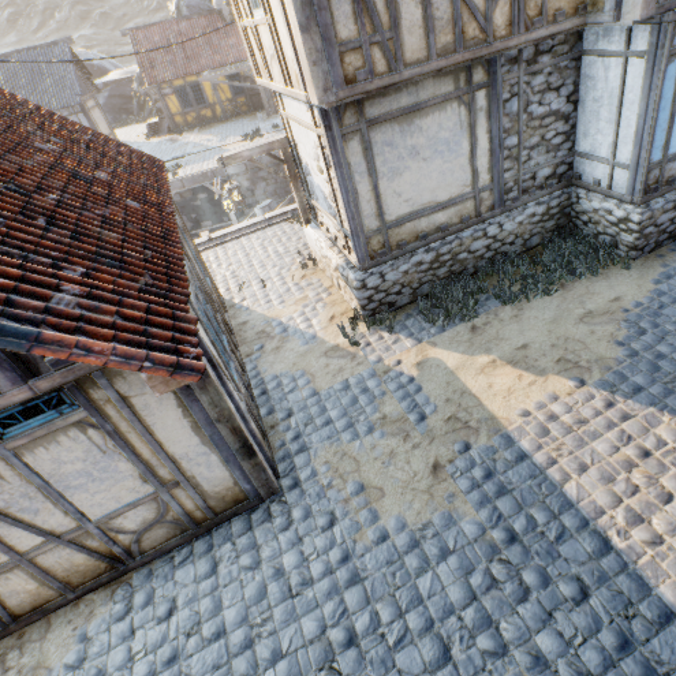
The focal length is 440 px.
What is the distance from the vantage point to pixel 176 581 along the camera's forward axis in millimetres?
5613

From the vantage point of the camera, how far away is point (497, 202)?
8.21 meters

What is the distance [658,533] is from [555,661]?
5.68 feet

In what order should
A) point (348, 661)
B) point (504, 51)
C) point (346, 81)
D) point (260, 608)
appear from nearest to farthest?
point (348, 661), point (260, 608), point (346, 81), point (504, 51)

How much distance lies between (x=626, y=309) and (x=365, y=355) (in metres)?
4.51

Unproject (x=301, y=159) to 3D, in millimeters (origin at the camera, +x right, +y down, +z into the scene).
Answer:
(-730, -3703, 8884)

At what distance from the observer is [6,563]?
202 inches

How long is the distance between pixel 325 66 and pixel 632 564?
22.1ft

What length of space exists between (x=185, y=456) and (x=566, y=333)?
5.90 metres

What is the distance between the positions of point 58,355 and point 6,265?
1.07 metres

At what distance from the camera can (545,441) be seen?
18.4 feet

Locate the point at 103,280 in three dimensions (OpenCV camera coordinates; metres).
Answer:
(-2.08, -0.53, 4.09)

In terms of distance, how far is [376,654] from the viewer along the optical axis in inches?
176

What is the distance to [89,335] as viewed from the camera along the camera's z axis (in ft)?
11.0

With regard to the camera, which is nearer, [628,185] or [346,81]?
[346,81]

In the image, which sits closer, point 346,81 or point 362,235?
point 346,81

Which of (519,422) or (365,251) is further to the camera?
(365,251)

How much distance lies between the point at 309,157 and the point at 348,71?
2.71m

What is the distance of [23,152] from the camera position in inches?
230

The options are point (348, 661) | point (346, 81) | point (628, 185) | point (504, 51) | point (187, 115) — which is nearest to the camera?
point (348, 661)

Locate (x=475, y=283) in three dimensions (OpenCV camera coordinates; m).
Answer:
(2.66, -1.06, 8.11)

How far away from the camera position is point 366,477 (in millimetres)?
5946

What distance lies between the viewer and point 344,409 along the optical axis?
695 centimetres
